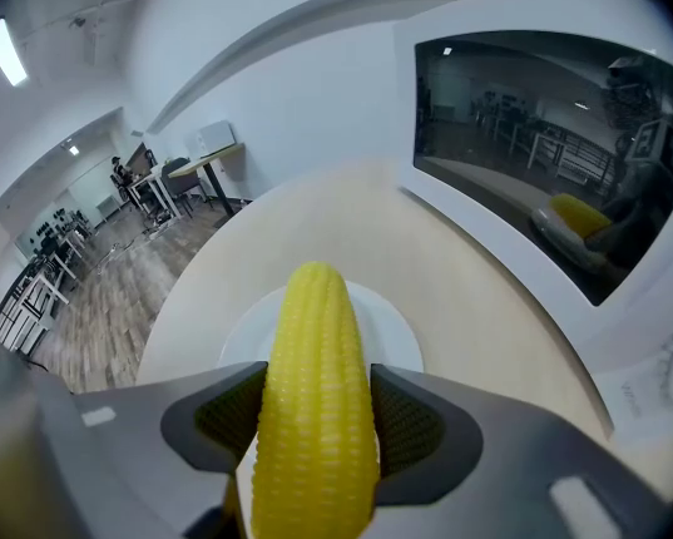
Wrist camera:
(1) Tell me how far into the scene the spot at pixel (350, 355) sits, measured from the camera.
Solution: 88 millimeters
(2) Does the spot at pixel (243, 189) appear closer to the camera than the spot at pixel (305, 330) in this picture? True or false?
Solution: false
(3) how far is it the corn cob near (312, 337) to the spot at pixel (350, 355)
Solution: 21 millimeters
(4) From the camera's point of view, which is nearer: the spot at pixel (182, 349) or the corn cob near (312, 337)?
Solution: the corn cob near (312, 337)
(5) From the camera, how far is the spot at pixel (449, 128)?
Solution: 170 millimeters
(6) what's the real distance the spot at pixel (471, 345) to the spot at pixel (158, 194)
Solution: 4071 millimeters
